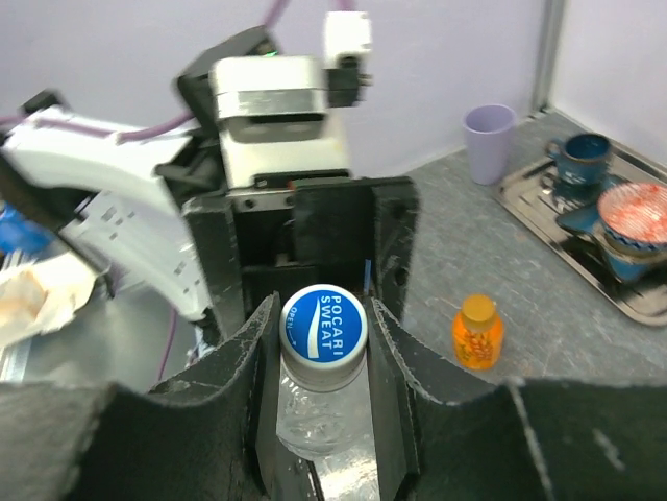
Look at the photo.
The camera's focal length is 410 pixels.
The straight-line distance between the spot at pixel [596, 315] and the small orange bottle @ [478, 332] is 20.5 cm.
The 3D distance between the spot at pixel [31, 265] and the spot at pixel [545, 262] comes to 104.1 cm.
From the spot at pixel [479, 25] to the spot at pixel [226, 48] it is 69.9 cm.
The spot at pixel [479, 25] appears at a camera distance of 76.0 cm.
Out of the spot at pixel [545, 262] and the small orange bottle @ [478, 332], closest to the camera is the small orange bottle @ [478, 332].
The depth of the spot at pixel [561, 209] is 69.5 cm.
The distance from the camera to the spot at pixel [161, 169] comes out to 31.7 cm.
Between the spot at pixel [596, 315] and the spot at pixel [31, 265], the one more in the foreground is the spot at pixel [596, 315].
